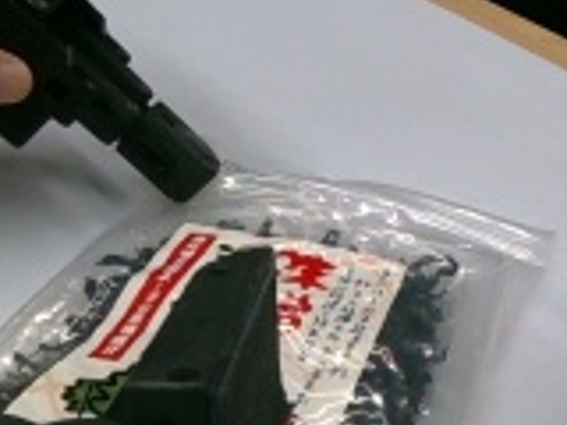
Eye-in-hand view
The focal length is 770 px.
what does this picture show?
it shows a black gripper over a clear bag of dark dried food with a red and white label, lying on a pale surface.
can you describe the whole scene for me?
a clear plastic bag full of dark, crinkly dried pieces lies on a pale surface, with a white label that has red and black writing on it. black gripper parts come in from the upper left and the bottom, and a fingertip shows at the left edge. a strip of tan edging is visible in the top right corner.
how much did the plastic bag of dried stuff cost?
i can't tell the price from this photo.
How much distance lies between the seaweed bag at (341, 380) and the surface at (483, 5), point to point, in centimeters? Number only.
42.4
